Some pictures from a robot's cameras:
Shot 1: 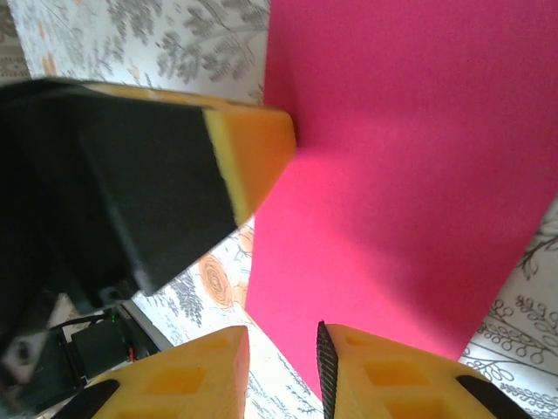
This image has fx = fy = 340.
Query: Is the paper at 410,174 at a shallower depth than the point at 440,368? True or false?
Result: False
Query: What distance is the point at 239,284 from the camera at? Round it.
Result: Roughly 19cm.
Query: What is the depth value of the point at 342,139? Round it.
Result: 11cm from the camera.
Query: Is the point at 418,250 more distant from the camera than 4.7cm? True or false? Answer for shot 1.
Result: True
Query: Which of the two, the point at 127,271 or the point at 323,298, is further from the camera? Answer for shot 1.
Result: The point at 323,298 is more distant.
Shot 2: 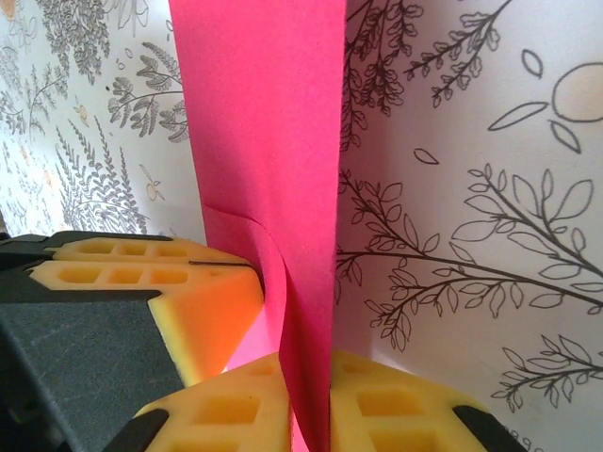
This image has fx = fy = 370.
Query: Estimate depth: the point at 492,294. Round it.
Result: The depth is 7cm.
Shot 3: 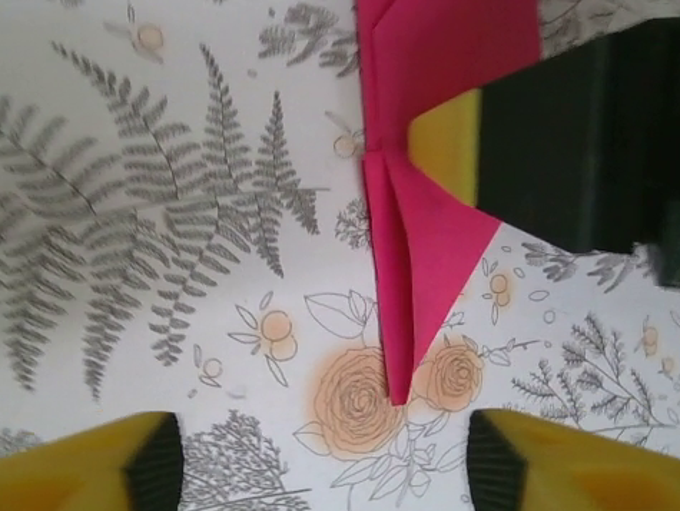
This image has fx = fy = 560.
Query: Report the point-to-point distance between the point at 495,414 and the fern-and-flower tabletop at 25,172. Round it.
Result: They're about 14cm apart.
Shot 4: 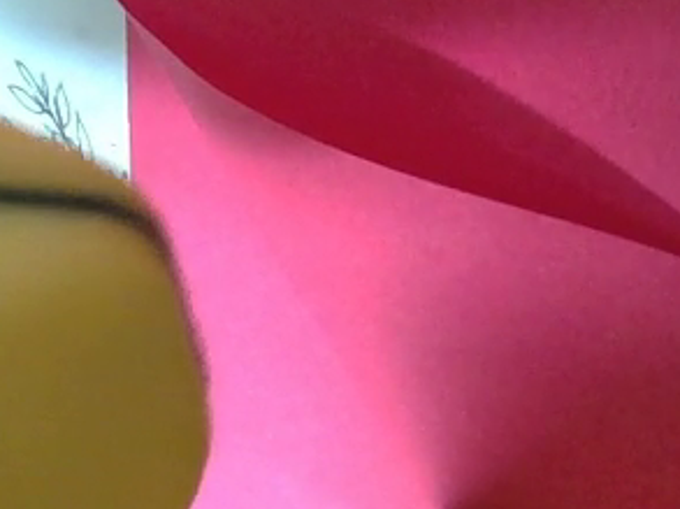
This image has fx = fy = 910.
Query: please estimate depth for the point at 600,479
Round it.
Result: Roughly 7cm.
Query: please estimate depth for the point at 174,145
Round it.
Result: The depth is 10cm.
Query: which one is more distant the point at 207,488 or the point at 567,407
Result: The point at 207,488 lies farther out.
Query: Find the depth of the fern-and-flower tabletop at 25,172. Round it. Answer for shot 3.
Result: Its depth is about 15cm.
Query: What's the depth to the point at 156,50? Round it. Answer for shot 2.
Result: Roughly 13cm.
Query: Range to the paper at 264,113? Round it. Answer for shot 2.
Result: The paper at 264,113 sits about 10cm away.
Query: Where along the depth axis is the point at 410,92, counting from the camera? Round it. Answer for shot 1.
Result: 9cm, roughly.
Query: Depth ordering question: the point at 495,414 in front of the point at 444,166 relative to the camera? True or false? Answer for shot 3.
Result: True
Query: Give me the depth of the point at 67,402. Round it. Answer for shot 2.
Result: 9cm from the camera.
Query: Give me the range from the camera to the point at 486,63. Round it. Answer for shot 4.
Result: 7cm, roughly.
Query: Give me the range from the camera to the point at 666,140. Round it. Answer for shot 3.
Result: It's 15cm away.
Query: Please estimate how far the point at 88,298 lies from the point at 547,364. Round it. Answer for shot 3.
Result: Roughly 19cm.
